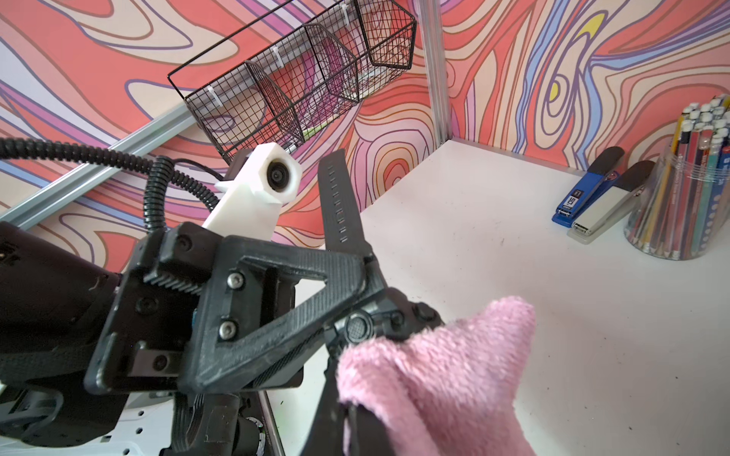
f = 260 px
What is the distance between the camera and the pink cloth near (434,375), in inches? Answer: It's about 3.2 inches away.
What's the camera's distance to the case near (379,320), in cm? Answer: The case near (379,320) sits about 10.1 centimeters away.
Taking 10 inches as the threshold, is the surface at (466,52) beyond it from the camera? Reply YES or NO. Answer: YES
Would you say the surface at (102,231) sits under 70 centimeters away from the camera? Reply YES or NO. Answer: YES
